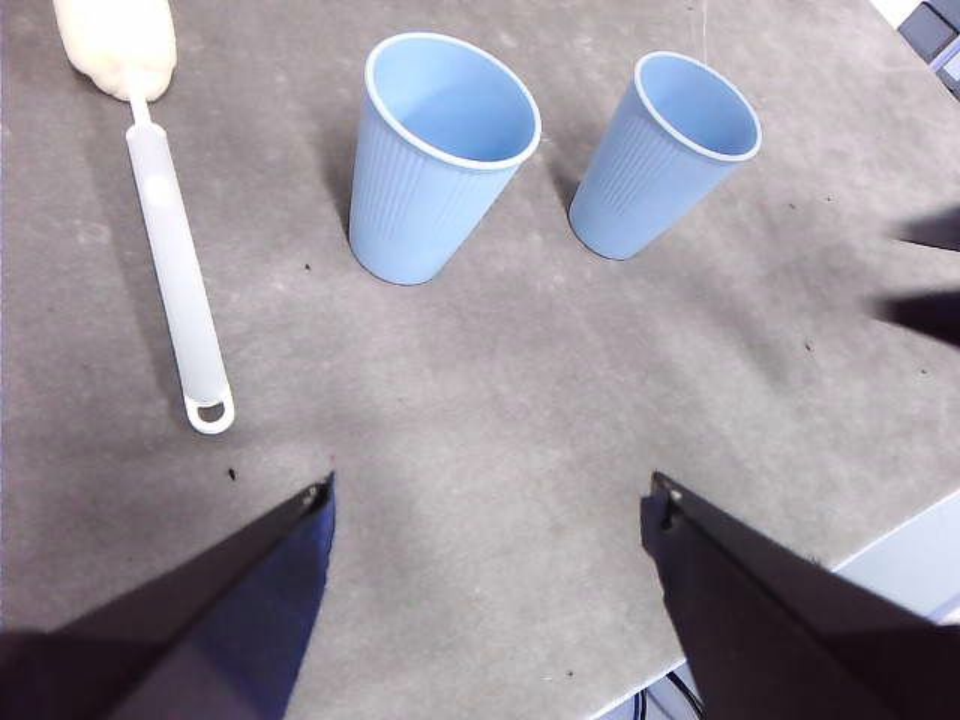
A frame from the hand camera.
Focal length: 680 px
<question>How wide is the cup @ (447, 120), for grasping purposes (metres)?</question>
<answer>0.076 m</answer>
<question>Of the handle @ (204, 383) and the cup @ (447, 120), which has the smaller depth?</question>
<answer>The handle</answer>
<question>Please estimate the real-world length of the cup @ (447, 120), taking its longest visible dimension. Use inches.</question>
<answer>4.6 in</answer>
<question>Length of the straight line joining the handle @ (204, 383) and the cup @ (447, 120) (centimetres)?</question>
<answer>18.2 cm</answer>
